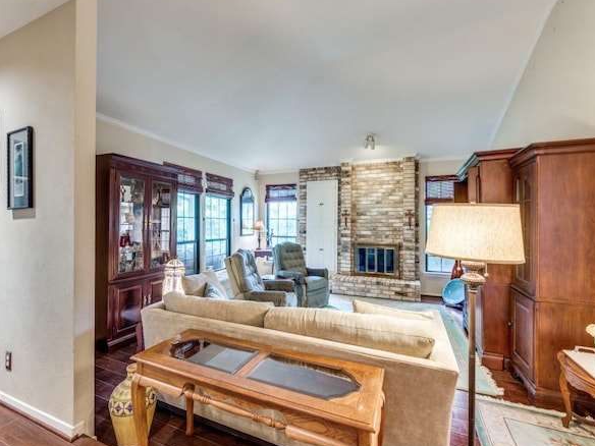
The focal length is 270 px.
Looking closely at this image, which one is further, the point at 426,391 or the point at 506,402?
the point at 506,402

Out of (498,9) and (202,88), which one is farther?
(202,88)

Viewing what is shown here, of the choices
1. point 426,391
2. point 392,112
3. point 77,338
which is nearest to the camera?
point 426,391

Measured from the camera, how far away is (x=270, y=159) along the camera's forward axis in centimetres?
584

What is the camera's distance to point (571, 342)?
2.06m

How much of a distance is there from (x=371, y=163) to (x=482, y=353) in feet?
13.0

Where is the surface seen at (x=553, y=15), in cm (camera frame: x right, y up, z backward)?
(206, 167, -232)

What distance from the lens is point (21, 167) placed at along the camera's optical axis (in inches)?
71.2

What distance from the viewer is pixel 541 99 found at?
2.66m

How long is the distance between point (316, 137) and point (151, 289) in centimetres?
343

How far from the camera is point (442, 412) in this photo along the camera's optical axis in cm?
128

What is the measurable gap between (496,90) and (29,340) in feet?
16.5

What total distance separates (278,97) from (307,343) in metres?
3.07

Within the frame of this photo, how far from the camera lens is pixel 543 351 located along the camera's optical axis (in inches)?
83.5

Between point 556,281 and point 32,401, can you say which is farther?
point 556,281

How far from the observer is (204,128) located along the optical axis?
4.18 m

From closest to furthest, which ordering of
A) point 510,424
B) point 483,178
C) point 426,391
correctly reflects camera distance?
point 426,391
point 510,424
point 483,178

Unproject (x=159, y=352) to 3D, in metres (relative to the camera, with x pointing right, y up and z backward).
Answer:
(-0.75, -0.70, -1.45)

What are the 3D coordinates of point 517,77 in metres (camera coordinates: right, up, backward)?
(2.42, 1.60, -3.14)

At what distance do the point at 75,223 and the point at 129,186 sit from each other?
172 cm

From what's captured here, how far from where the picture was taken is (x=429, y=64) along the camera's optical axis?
9.70 ft

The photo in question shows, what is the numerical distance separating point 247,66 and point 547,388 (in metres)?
3.91

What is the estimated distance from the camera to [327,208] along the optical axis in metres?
6.03
